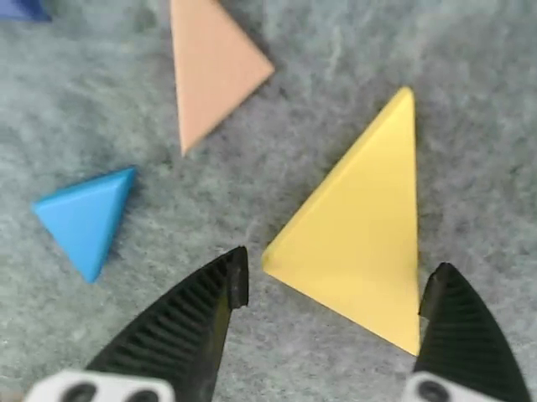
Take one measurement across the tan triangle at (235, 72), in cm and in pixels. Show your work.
Physical size ≈ 2.7 cm
Endpoints: (175, 77), (275, 69)
Size in pixels = √((275 - 175)² + (77 - 69)²) = 100 px
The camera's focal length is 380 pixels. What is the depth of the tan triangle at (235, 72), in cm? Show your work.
Distance from the camera = focal length × physical size / size in pixels = 380 × 2.7 / 100 = 10.3 cm
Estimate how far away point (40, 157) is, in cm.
12.1
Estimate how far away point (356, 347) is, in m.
0.15
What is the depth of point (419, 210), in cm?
11.9
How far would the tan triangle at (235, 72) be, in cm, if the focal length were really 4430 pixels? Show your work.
Distance from the camera = focal length × physical size / size in pixels = 4430 × 2.7 / 100 = 119.6 cm
